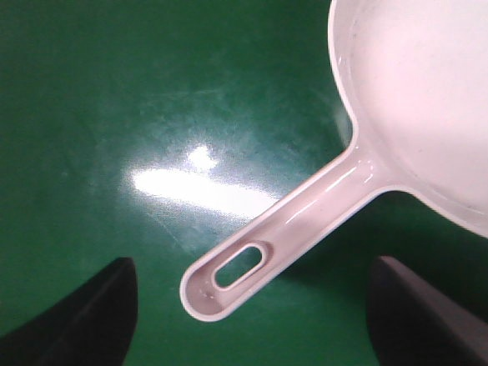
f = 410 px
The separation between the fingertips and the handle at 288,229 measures 9 centimeters.
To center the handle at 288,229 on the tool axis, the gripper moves 2 centimeters to the right and 3 centimeters down.
